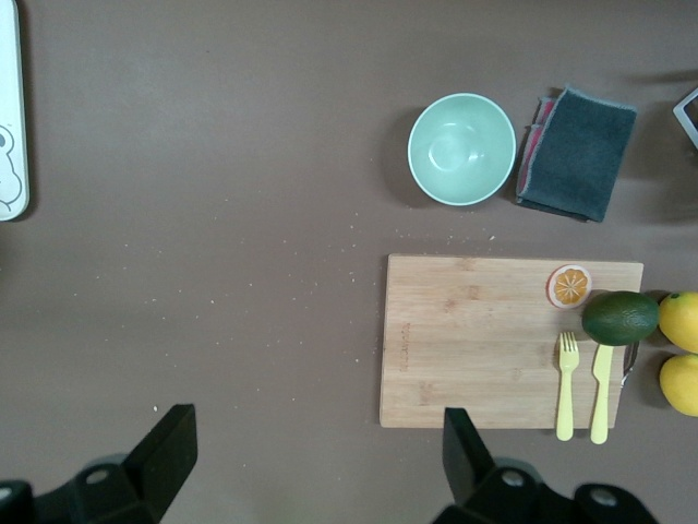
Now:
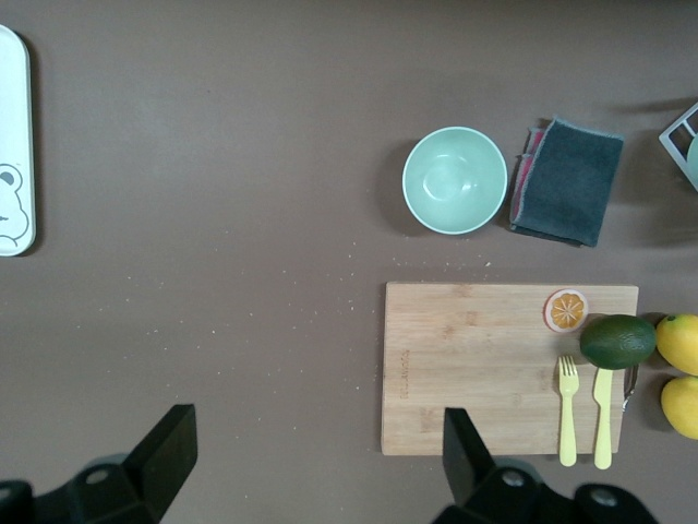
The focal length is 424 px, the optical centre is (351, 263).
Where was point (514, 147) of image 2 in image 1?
[523, 117]
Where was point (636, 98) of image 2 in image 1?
[652, 68]
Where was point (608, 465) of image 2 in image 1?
[603, 440]
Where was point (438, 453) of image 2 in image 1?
[437, 427]
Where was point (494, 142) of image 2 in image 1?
[503, 110]
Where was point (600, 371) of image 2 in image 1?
[601, 348]
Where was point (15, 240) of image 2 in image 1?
[9, 205]
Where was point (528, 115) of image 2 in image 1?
[539, 83]
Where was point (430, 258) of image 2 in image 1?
[433, 230]
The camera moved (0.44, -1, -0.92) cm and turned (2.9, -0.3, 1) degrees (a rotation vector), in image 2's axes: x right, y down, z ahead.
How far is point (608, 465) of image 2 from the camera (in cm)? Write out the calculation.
Match in image 1: (603, 440)
Lens distortion: small
Corrected for the turn = (603, 440) rotated by (-2.9, 0.3, -1) degrees = (615, 462)
Parallax in x = 615 - 608 = 7 px, too small to triangulate
Depth ≈ 57.1 cm
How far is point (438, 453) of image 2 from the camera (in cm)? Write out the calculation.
Match in image 1: (437, 427)
Lens distortion: small
Corrected for the turn = (437, 427) rotated by (-2.9, 0.3, -1) degrees = (444, 451)
Parallax in x = 444 - 438 = 6 px, too small to triangulate
Depth ≈ 56.9 cm
